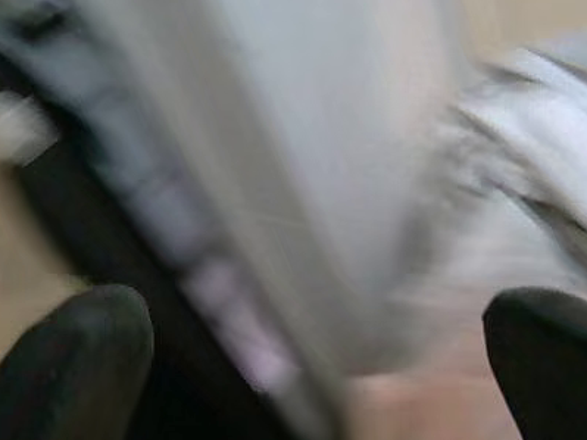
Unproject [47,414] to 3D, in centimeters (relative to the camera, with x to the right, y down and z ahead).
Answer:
(-2.8, 2.2, 6.5)

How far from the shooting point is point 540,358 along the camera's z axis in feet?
0.29

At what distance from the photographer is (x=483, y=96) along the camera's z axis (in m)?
0.39

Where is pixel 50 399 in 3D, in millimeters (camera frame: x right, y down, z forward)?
(-27, 20, 65)

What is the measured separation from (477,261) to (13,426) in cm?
27.1

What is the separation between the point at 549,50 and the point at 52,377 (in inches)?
15.70

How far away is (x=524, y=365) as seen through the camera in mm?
93

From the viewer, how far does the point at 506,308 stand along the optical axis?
3.92 inches

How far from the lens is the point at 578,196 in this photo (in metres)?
0.34

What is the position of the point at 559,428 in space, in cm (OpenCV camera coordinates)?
(3.7, 2.9, 8.3)

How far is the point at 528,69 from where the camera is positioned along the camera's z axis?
0.38 metres

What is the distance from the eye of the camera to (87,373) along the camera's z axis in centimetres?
7.3

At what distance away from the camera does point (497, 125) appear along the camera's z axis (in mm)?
378

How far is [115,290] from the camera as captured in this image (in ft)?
0.31
